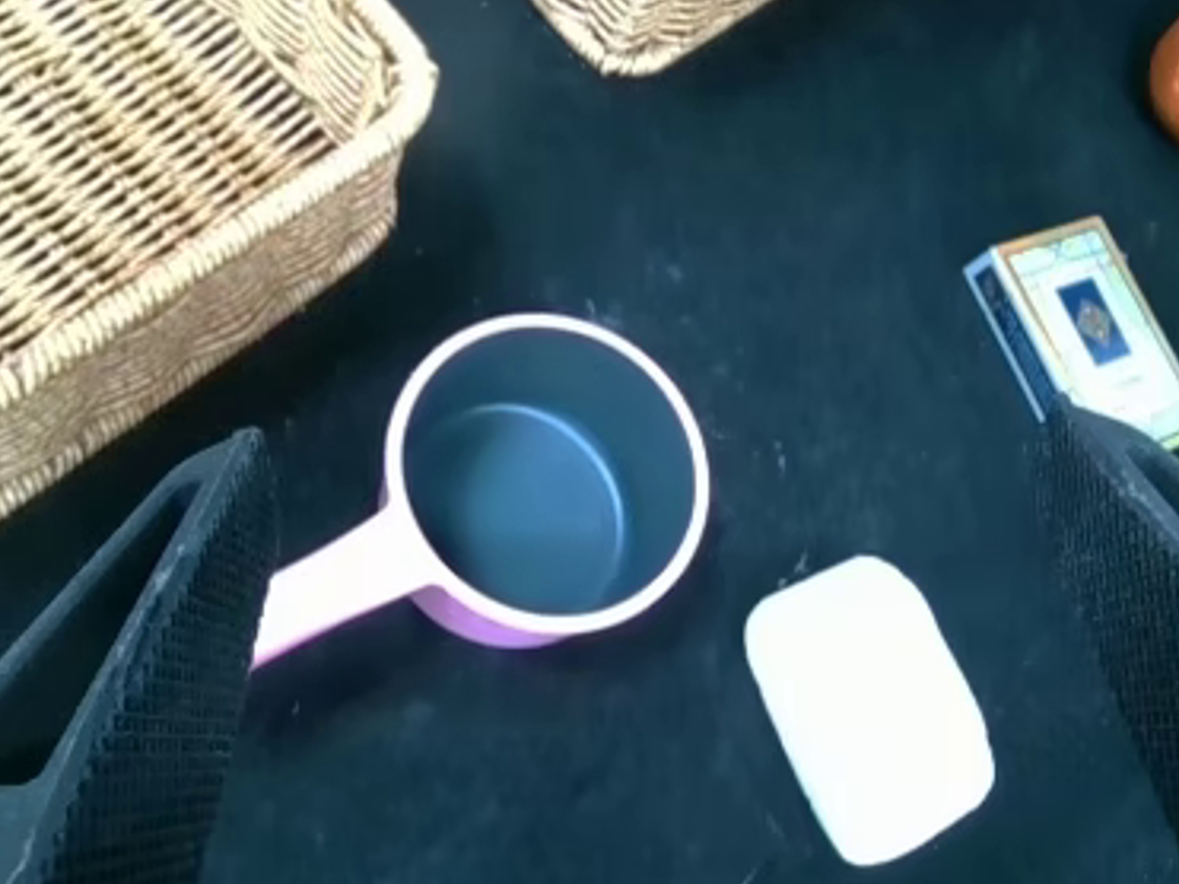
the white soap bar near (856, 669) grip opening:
59 mm
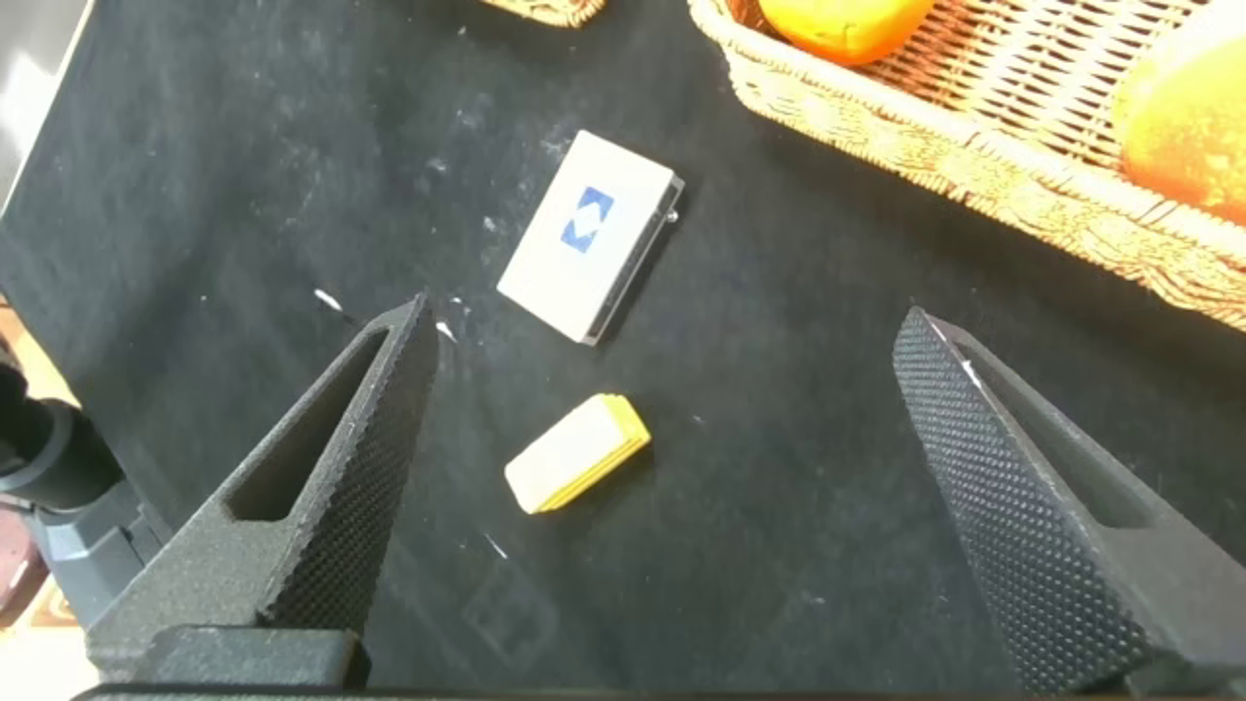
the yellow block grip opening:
33 mm
